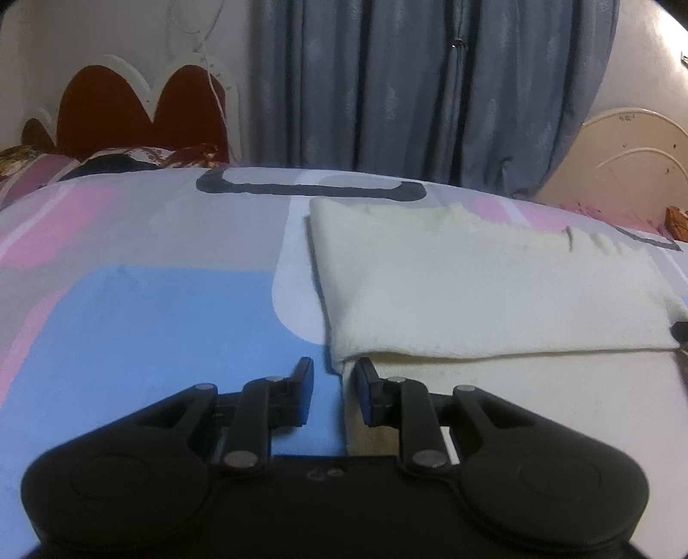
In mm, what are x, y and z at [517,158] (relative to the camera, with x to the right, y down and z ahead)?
(698, -515, 1012)

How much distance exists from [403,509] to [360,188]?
0.314 meters

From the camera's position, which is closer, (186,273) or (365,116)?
(186,273)

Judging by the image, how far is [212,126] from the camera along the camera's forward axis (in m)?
1.061

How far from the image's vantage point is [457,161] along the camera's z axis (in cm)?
109.8

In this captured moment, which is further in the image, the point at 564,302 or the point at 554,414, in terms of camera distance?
the point at 564,302

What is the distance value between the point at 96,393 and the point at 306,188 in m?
0.260

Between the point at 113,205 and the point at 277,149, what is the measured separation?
0.937m

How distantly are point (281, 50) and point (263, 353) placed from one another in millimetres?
1119

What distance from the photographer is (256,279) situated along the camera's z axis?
20.9 cm

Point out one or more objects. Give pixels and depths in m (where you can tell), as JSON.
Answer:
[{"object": "cream-white cloth", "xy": [482, 284]}, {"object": "red scalloped headboard", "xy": [138, 112], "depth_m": 0.987}, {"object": "bedsheet", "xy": [142, 327], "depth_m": 0.173}]

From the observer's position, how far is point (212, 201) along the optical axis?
28.6 cm

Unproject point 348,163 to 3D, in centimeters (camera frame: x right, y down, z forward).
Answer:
(4.6, -48.1, 112.5)

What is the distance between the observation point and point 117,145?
104.6cm

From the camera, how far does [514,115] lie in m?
0.922

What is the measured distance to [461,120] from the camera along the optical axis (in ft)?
3.322

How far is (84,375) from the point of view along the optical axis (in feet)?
0.470

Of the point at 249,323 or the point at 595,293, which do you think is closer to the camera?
the point at 249,323
